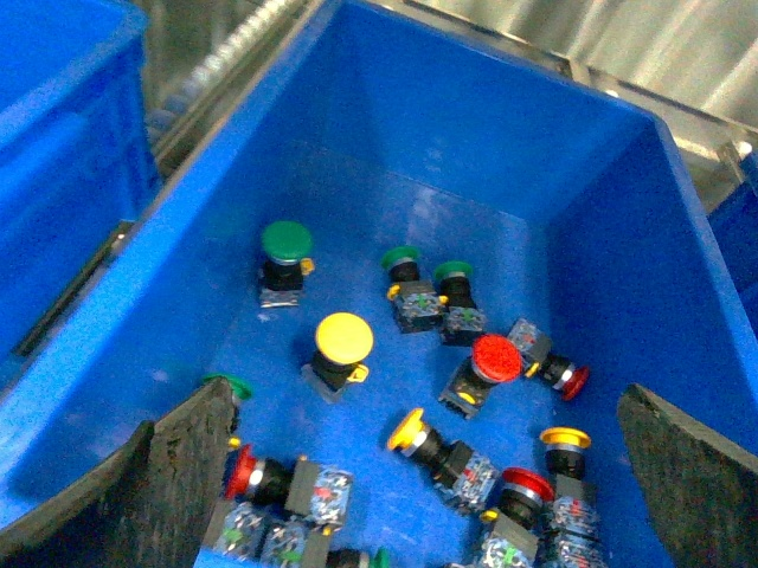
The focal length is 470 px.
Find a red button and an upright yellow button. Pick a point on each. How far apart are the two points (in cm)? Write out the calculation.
Red button: pixel (496, 359), depth ≈ 35.3 cm
Upright yellow button: pixel (345, 339), depth ≈ 32.3 cm
Difference across the image ≈ 11.2 cm
Depth difference = 35.3 − 32.3 = 3.0 cm
Distance = √(difference across the image² + depth difference²) = √(11.2² + 3.0²) = 11.6 cm
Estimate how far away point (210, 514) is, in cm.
9.2
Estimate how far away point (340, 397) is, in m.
0.36
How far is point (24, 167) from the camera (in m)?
0.26
